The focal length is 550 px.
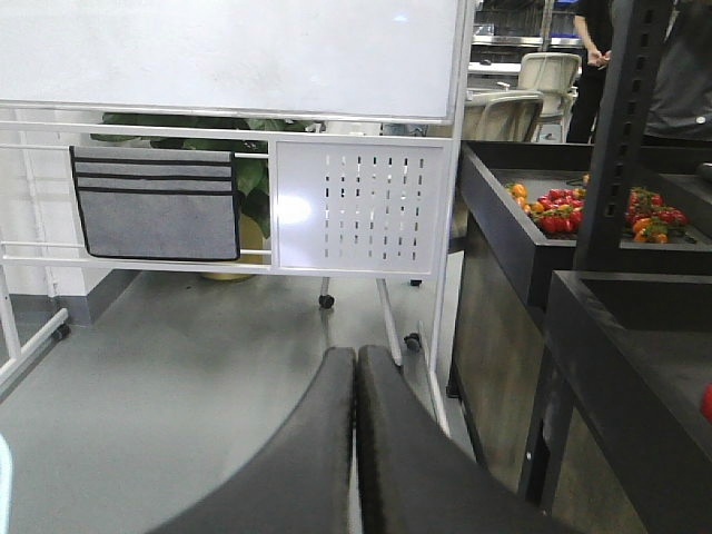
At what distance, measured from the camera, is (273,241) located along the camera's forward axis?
145.6cm

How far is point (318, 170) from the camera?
1374 mm

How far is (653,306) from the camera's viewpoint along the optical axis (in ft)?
2.321

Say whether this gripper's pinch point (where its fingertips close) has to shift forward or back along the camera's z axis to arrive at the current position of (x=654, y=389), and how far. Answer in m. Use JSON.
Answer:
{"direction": "forward", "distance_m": 0.362}

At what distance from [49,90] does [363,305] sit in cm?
128.7

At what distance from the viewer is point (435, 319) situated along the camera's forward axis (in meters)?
1.520

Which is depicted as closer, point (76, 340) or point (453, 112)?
point (453, 112)

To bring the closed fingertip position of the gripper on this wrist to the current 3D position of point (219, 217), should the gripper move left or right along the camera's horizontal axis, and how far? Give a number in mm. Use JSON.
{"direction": "left", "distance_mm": 343}

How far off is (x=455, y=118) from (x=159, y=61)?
69.8cm

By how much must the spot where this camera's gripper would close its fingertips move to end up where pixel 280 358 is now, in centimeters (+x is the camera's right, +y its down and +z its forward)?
(-23.7, 32.0, 167.3)

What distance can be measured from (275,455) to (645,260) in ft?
2.724

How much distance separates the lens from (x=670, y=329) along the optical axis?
2.358ft

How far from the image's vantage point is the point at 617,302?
2.307 ft

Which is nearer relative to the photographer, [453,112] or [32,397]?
[453,112]

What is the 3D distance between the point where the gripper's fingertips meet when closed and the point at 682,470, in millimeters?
438

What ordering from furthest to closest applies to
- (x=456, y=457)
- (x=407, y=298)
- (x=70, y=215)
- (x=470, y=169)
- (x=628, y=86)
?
(x=407, y=298) → (x=70, y=215) → (x=470, y=169) → (x=628, y=86) → (x=456, y=457)

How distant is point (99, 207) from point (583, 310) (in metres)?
1.209

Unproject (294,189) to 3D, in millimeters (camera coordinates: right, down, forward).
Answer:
(-151, -157, 1395)

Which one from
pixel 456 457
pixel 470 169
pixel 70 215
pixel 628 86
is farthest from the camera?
pixel 70 215

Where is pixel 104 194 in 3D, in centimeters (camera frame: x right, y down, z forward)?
(-62.6, -14.5, 139.1)

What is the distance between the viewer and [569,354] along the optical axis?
665 millimetres

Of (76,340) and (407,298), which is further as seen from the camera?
(407,298)

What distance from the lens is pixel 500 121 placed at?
4.913 ft

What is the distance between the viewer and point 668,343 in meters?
0.696

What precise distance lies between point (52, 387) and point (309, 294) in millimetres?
953

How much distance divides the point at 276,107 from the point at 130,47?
0.349 m

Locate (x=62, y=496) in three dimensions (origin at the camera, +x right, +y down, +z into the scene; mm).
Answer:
(-642, 542, 1227)
